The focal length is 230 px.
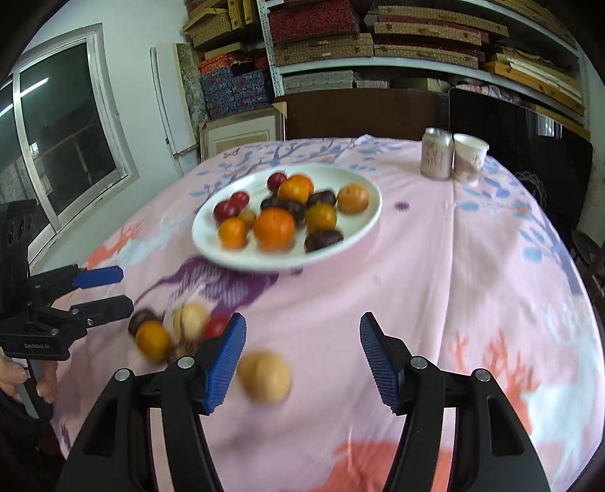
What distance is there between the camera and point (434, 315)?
0.587 ft

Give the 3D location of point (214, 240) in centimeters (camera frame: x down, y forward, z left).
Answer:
(-2.3, 29.0, 11.8)

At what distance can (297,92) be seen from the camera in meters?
1.067

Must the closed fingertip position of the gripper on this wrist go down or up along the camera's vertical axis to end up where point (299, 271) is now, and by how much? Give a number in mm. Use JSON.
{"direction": "up", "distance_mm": 23}

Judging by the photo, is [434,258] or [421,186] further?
[421,186]

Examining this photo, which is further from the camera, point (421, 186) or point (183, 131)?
point (183, 131)

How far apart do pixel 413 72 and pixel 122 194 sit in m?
1.713

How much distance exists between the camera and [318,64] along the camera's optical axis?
0.893 metres

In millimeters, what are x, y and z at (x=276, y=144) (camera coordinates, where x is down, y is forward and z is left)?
(-342, 639, 83)

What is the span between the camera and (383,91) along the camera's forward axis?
87.2 centimetres

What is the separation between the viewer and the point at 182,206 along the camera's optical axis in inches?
16.77

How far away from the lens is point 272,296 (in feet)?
0.746

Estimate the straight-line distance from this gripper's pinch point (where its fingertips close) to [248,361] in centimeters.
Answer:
6.3

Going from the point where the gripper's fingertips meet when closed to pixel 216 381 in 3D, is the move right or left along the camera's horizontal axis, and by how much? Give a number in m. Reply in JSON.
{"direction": "left", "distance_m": 0.033}

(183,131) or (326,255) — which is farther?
(183,131)

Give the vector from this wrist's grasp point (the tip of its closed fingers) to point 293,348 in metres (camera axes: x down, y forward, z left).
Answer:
(0.038, 0.054, 0.010)

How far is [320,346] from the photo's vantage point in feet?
0.595

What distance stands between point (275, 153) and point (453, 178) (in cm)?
44.2

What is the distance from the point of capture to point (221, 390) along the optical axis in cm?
7.4

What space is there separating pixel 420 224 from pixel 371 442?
25.8 cm

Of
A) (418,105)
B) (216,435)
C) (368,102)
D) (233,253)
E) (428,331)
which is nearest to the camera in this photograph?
(216,435)

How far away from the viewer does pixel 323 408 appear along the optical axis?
0.142 meters

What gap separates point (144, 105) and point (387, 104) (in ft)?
4.525

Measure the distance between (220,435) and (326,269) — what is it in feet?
0.616

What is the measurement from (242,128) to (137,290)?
4.145ft

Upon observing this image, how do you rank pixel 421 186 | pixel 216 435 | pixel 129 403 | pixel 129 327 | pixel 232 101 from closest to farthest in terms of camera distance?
pixel 129 403, pixel 216 435, pixel 129 327, pixel 421 186, pixel 232 101

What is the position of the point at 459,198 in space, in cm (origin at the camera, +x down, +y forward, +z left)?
(-9.6, 30.9, -25.1)
